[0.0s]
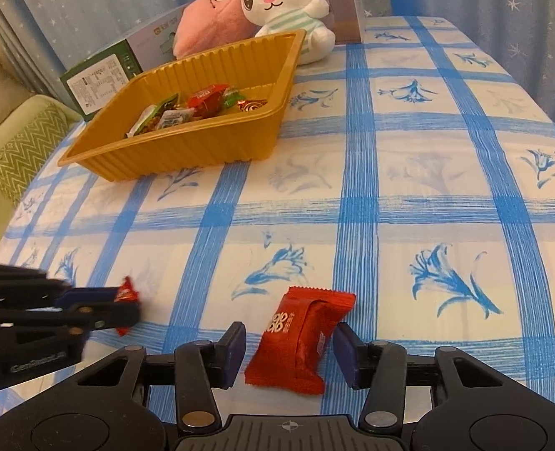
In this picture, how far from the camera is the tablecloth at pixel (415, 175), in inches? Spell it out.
Nine inches.
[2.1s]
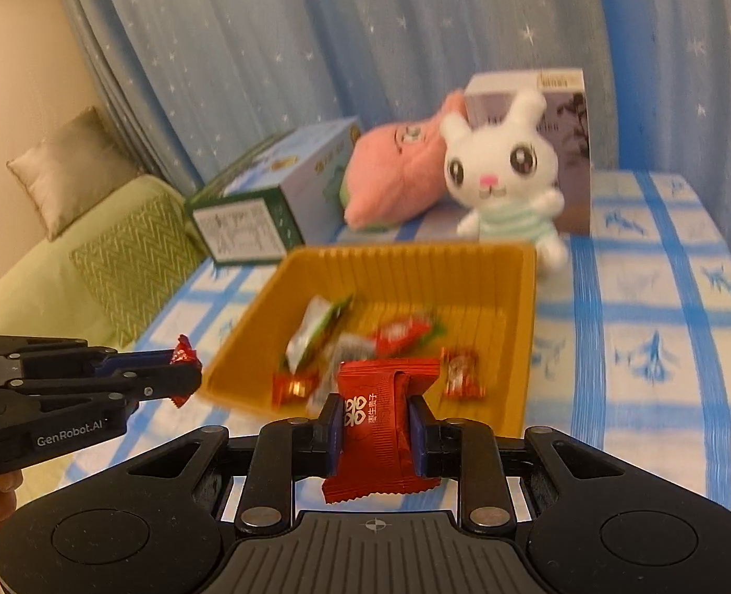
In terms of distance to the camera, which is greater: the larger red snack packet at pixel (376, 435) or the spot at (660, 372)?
The spot at (660, 372).
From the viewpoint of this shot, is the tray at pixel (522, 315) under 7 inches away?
No.
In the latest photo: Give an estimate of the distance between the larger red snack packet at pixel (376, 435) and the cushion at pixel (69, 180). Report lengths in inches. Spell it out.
Fifty-nine inches.
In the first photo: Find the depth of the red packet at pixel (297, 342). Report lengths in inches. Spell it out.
Five inches.
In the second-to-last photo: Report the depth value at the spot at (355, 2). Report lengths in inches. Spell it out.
Fifteen inches.
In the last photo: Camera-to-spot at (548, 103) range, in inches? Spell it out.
Thirteen inches.
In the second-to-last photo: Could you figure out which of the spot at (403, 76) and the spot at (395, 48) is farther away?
The spot at (395, 48).
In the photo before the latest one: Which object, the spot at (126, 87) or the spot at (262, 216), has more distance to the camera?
The spot at (126, 87).
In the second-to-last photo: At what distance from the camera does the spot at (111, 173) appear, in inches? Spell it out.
Thirteen inches.
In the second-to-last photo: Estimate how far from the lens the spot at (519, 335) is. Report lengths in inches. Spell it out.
Five inches.
